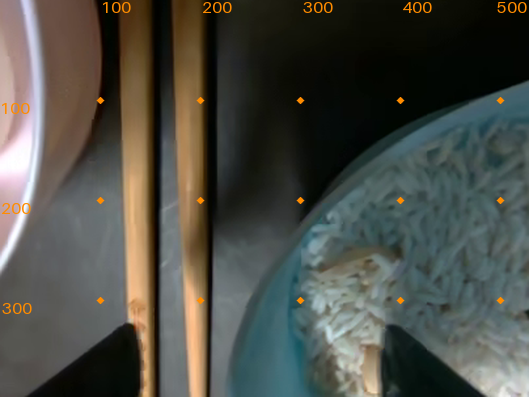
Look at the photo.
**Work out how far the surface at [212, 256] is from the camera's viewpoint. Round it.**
around 12cm

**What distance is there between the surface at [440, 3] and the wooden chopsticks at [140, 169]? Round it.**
around 8cm

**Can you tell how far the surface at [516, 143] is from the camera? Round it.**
around 10cm

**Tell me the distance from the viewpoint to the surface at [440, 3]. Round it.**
around 10cm

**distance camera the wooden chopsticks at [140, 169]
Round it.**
around 11cm

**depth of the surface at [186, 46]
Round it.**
around 10cm

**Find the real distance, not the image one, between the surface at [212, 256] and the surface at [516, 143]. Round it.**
around 8cm

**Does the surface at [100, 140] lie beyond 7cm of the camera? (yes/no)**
yes

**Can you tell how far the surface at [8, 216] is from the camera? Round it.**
around 11cm

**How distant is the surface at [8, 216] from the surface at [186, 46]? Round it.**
around 6cm

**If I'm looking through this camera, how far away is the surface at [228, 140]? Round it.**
around 11cm

